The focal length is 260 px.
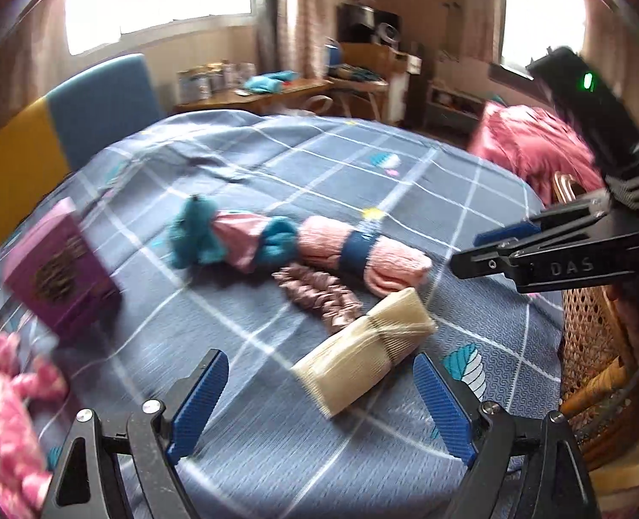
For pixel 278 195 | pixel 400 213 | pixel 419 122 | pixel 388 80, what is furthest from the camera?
pixel 419 122

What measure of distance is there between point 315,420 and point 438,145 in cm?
56.7

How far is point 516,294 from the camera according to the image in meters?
0.216

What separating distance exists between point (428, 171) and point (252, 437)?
44.2cm

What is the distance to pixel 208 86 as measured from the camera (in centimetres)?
93.7

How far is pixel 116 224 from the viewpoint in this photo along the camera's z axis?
336 mm

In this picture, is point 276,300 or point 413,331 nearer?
point 413,331

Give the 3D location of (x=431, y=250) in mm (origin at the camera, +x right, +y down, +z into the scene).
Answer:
(122, -11, 266)

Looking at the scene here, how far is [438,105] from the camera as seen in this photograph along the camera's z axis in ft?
6.363

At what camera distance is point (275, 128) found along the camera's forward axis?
488 mm

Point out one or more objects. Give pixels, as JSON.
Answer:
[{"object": "red quilt", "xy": [532, 152]}, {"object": "wicker chair", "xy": [596, 331]}]

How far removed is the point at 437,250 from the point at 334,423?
20.4 cm

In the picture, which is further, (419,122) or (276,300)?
(419,122)

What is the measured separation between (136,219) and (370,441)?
16.45 inches

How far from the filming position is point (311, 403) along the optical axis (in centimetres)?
16.4

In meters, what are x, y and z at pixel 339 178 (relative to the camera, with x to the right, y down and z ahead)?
(0.030, -0.122, 0.381)

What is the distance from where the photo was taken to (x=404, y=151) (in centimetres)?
45.9

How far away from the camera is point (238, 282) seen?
0.245 metres
